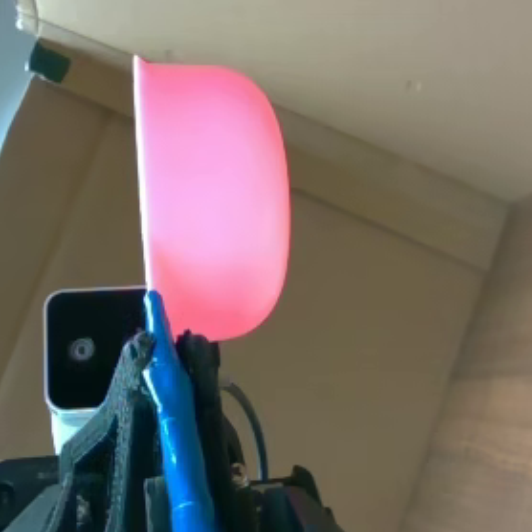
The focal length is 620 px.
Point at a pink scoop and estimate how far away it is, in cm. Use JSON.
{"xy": [211, 152], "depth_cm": 13.1}
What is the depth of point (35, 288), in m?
0.912
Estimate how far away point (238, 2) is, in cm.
71.9
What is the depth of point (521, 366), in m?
0.720
